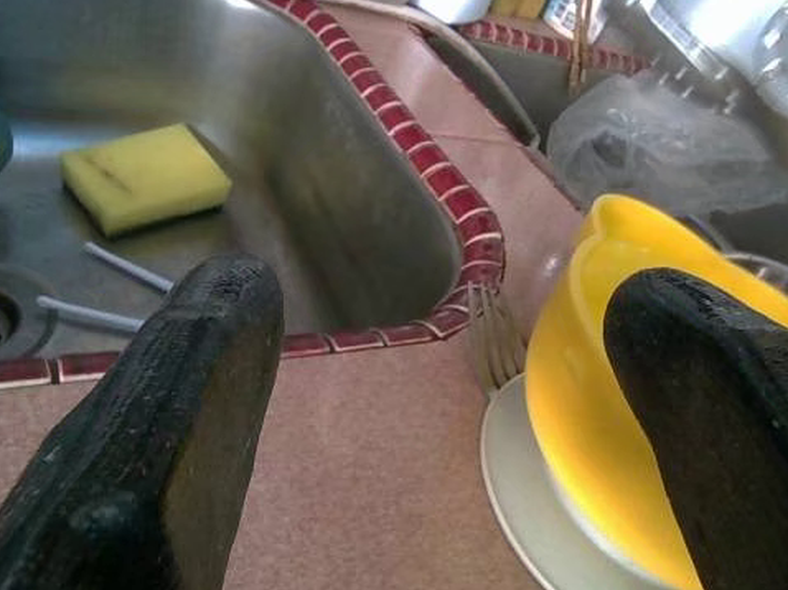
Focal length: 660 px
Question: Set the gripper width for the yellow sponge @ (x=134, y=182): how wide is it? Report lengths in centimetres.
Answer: 9.1 centimetres wide.

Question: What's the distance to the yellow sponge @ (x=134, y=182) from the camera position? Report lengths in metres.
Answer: It's about 0.434 metres away.

